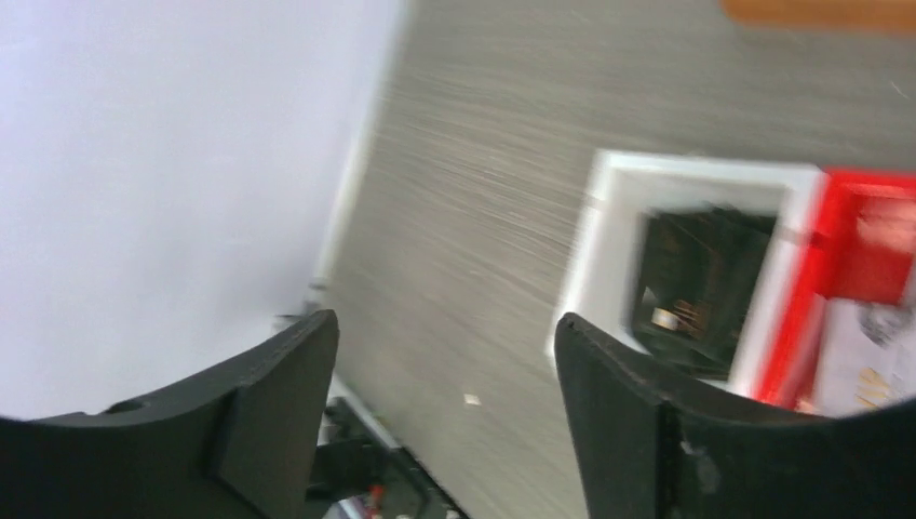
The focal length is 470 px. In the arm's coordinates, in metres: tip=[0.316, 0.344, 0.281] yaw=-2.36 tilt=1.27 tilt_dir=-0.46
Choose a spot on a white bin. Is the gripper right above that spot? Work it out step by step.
White bin: pixel (641, 184)
Where the gripper would land: (696, 354)
Offset right in the image ~ -0.007 m
Offset up in the image ~ 0.108 m
Image right, in the arm's axes = (cos(yaw), sin(yaw)) = (cos(-2.36), sin(-2.36)) = (-0.710, -0.704)
Image up, in the arm's axes = (-sin(yaw), cos(yaw)) = (0.704, -0.710)
Move = offset right * image right + offset up * image up = -0.007 * (-0.710, -0.704) + 0.108 * (0.704, -0.710) = (0.081, -0.072) m
New position = tip + move = (0.316, 0.344) + (0.081, -0.072) = (0.397, 0.272) m
Distance to move = sqrt(0.081**2 + (-0.072)**2) = 0.108 m
Lined up (within 0.02 m)? 0.108 >= 0.02, so no
